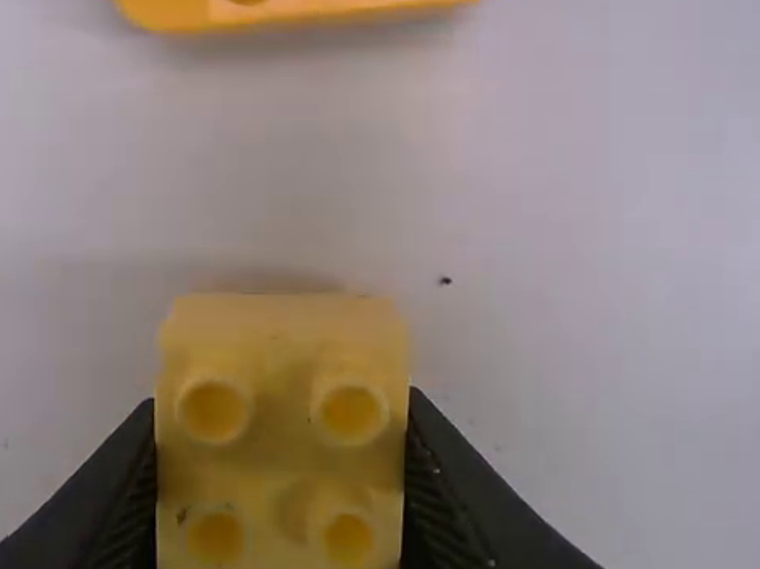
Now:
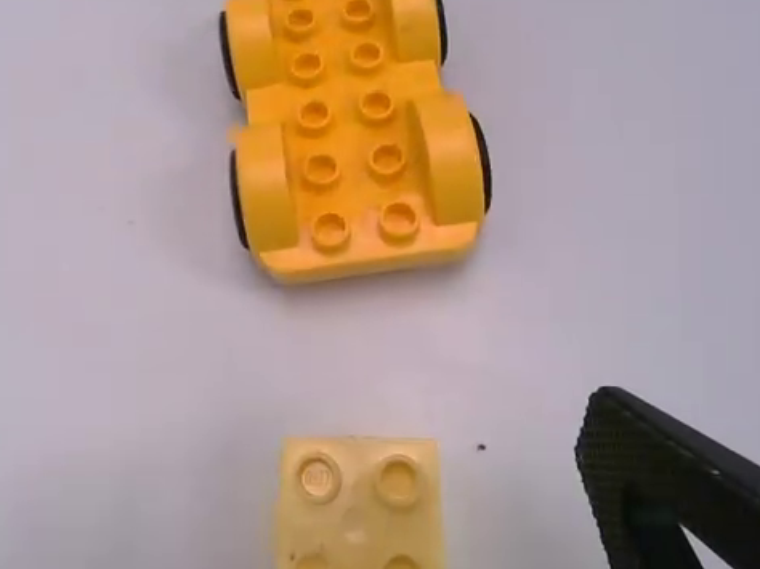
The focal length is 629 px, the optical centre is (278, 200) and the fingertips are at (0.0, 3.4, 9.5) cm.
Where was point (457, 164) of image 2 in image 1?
out of view
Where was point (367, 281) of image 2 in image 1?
[308, 37]
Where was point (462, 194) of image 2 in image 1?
out of view
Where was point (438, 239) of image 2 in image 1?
out of view
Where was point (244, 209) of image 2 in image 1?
out of view
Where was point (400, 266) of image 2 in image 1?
[365, 22]
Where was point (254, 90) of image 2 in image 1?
out of view
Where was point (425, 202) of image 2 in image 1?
out of view
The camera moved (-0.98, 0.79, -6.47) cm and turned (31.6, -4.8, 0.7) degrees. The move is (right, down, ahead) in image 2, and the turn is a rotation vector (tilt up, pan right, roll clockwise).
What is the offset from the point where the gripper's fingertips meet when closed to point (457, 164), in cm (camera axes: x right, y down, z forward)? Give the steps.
Match in image 1: out of view, so can't triangulate
Estimated depth ≈ 14.1 cm
Right of the camera = (x - centre x) * depth / focal length = (457 - 278) * 14.1 / 629 = 4.0 cm
Down from the camera = (y - centre y) * depth / focal length = (164 - 200) * 14.1 / 629 = -0.8 cm
Offset = (right, down, depth) - fingertips = (4.0, -0.8, 14.1) - (0.0, 3.4, 9.5) = (4.0, -4.2, 4.6) cm
Would closing now pinch that exact spot? no
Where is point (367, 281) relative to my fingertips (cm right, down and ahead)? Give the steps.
Match in image 1: (308, 37)
Lens distortion: small
Corrected for the turn = (308, 37) rotated by (-31.6, 4.8, -0.7) degrees = (363, 393)
Disparity in y = 393 - 281 = 112 px
Pixels from centre = 393 - 200 = 193 px
Depth = (focal length * move down - pixels from centre * move ahead) / disparity = (629 * 0.79 - 193 * (-6.47)) / 112 = (496.91 - (-1248.71)) / 112 = 1745.62 / 112 = 15.6 cm
Right of the camera = (x - centre x) * depth / focal length = (367 - 278) * 15.6 / 629 = 2.2 cm
Down from the camera = (y - centre y) * depth / focal length = (281 - 200) * 15.6 / 629 = 2.0 cm
Offset = (right, down, depth) - fingertips = (2.2, 2.0, 15.6) - (0.0, 3.4, 9.5) = (2.2, -1.4, 6.1) cm
Would closing now pinch that exact spot? no
